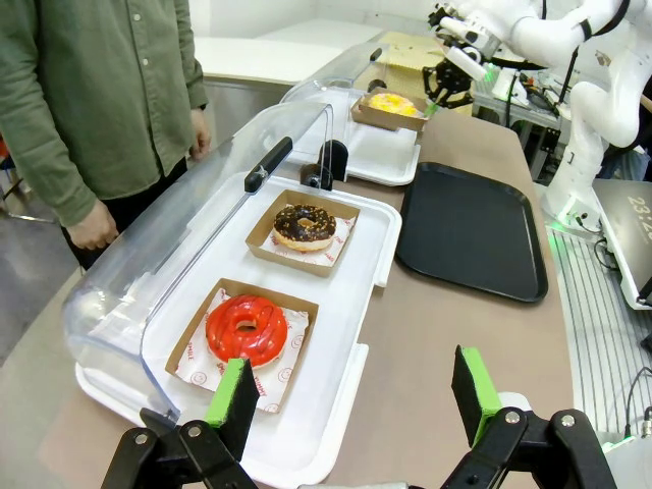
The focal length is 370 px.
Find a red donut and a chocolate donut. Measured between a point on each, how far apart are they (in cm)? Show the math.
Red donut: at (248, 325), depth ≈ 43.2 cm
Chocolate donut: at (304, 228), depth ≈ 56.4 cm
Offset in the image plane ≈ 13.9 cm
Depth offset = 56.4 - 43.2 = 13.2 cm
Distance = sqrt(offset in the image plane^2 + depth offset^2) = sqrt(13.9^2 + 13.2^2) = 19.2 cm
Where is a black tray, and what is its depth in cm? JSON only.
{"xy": [470, 229], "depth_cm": 67.3}
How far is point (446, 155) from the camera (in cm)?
86.2
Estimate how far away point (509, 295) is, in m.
0.55
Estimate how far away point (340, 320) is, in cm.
47.9
